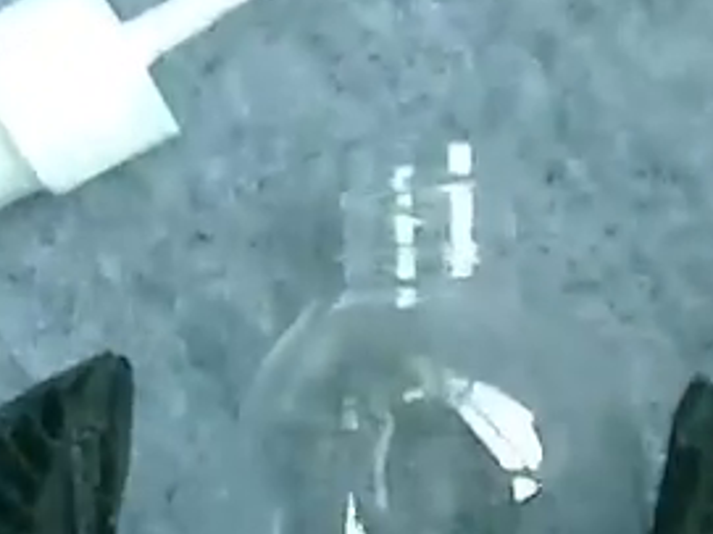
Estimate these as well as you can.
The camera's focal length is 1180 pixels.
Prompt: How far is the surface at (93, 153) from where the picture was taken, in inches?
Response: Roughly 5.1 in from the viewpoint.

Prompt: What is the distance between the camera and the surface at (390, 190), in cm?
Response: Close to 14.7 cm.

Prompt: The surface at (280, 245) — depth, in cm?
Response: Roughly 14.5 cm from the viewpoint.

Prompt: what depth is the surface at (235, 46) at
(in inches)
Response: That's 5.8 in.

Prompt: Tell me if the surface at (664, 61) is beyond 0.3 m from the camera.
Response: No.

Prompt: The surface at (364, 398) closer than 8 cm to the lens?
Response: No.

